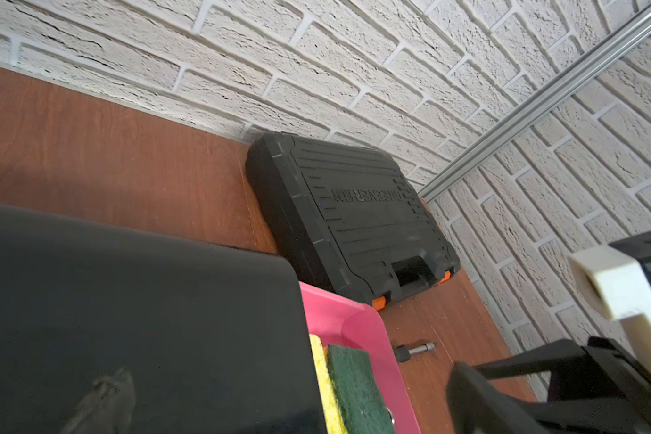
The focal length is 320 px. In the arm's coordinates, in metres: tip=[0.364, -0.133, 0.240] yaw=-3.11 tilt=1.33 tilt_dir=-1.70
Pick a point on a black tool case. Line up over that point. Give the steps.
Black tool case: pixel (362, 241)
Where the gripper would land: (217, 418)
Error right in the image ≈ 0.214 m
Error up in the image ≈ 0.242 m
Image right, in the arm's axes = (cos(yaw), sin(yaw)) = (cos(-3.11), sin(-3.11)) = (-1.000, -0.032)
Image up, in the arm's axes = (-sin(yaw), cos(yaw)) = (0.032, -1.000)
Move = error right × image right + error up × image up = 0.214 × (-1.000, -0.032) + 0.242 × (0.032, -1.000) = (-0.206, -0.249) m
Target = tip + move = (0.364, -0.133) + (-0.206, -0.249) = (0.158, -0.382) m
Length of the move = √((-0.206)² + (-0.249)²) = 0.323 m
Lined up already (within 0.02 m)? 0.323 ≥ 0.02, so no
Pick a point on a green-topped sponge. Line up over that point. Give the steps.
Green-topped sponge: pixel (365, 414)
Where the gripper would land: (217, 418)
Error right in the image ≈ 0.150 m
Error up in the image ≈ 0.035 m
Image right, in the arm's axes = (cos(yaw), sin(yaw)) = (cos(-3.11), sin(-3.11)) = (-1.000, -0.032)
Image up, in the arm's axes = (-sin(yaw), cos(yaw)) = (0.032, -1.000)
Move = error right × image right + error up × image up = 0.150 × (-1.000, -0.032) + 0.035 × (0.032, -1.000) = (-0.149, -0.040) m
Target = tip + move = (0.364, -0.133) + (-0.149, -0.040) = (0.215, -0.173) m
Length of the move = √((-0.149)² + (-0.040)²) = 0.154 m
Lined up already (within 0.02 m)? 0.154 ≥ 0.02, so no
